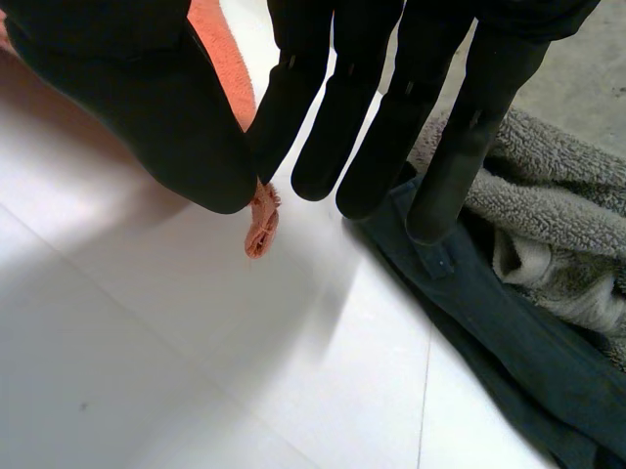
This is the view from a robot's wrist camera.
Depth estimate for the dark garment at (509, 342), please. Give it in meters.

0.217 m

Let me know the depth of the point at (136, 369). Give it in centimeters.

12.7 cm

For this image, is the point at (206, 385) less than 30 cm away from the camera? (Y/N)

Y

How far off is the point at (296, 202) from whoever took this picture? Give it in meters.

0.235 m

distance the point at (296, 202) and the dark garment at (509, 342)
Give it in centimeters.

14.6 cm

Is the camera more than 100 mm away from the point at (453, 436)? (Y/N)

Y

